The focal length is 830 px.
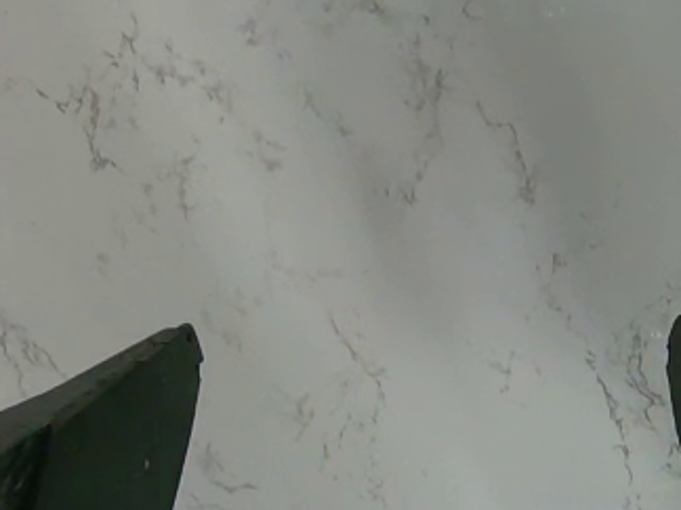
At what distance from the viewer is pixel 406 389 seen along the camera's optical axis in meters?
0.236

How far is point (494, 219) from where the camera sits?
8.26 inches

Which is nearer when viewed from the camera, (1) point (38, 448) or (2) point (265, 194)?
(1) point (38, 448)

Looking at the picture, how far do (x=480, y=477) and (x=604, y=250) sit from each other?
0.258 feet

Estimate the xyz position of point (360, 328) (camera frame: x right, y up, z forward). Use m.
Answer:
(0.006, -0.021, 0.235)

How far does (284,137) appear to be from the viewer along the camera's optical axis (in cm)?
22.4

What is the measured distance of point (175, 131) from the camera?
0.774ft

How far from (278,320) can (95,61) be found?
89 millimetres

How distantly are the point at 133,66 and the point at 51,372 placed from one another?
110mm

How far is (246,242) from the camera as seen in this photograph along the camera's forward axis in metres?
0.239

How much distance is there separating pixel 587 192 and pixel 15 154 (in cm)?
17.0

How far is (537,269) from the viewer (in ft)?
0.689

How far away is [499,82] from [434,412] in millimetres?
96

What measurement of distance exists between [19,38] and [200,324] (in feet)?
0.317

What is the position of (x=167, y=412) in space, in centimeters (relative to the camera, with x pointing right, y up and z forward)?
(-2.7, -2.5, 13.5)

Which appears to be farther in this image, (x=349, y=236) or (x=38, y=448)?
(x=349, y=236)

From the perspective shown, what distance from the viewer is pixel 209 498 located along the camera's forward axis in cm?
27.7

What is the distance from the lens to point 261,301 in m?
0.244

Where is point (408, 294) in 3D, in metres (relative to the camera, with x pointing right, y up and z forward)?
(0.019, -0.011, 0.226)

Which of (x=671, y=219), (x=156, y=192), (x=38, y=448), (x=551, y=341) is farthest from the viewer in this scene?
(x=156, y=192)

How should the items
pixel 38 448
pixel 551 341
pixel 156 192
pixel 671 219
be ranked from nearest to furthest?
pixel 38 448
pixel 671 219
pixel 551 341
pixel 156 192

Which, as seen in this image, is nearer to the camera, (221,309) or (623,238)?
(623,238)

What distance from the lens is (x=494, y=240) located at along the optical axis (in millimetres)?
212
